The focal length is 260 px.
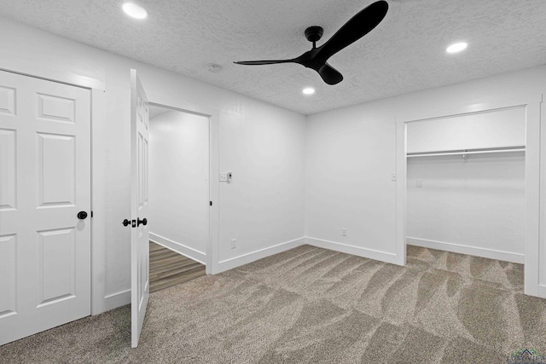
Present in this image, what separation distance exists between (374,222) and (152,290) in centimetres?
319

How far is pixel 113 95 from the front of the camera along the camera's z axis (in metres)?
2.51

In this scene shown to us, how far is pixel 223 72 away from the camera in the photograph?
299cm

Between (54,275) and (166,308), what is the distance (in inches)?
38.4

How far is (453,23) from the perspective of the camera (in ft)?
6.68

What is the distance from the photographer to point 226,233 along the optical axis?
3615 millimetres

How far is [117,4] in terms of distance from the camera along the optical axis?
1848mm

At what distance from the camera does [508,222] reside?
13.0 feet

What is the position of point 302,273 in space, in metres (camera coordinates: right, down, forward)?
(0.39, 1.20, 3.46)

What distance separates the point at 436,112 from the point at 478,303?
226 cm

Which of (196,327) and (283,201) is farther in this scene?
(283,201)

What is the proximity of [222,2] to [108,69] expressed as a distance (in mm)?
1401

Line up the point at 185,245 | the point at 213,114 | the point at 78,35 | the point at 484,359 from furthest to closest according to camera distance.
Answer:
the point at 185,245
the point at 213,114
the point at 78,35
the point at 484,359

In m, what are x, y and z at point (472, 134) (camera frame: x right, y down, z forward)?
(3.15, -0.76, 4.16)

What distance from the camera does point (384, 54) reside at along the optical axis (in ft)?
8.34

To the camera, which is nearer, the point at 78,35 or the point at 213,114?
the point at 78,35

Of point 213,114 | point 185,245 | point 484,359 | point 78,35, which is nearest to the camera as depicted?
point 484,359

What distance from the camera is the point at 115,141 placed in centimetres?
253

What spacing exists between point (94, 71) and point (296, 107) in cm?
286

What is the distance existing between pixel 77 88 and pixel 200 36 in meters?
1.17

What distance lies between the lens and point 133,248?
1938 mm

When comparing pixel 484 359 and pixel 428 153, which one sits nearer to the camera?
pixel 484 359

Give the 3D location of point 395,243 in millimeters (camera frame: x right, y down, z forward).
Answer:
(1787, 897, 3846)
